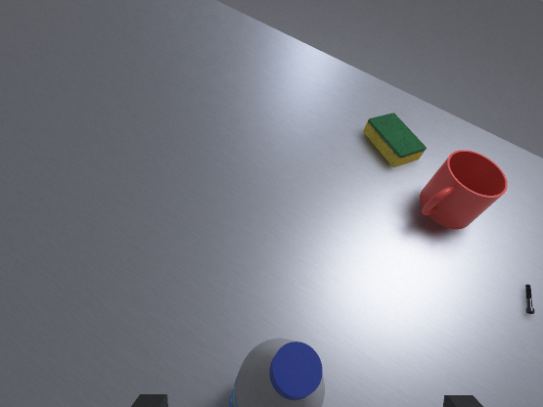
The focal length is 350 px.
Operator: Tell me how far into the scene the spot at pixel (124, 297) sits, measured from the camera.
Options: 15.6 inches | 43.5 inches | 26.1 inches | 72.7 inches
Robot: 15.6 inches
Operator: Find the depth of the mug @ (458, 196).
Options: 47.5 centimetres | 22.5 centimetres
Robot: 47.5 centimetres
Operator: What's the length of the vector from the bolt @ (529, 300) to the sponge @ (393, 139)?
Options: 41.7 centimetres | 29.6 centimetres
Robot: 29.6 centimetres
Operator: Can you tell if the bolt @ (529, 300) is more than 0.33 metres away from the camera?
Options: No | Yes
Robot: Yes
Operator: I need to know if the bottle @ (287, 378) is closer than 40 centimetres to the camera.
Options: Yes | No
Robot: Yes
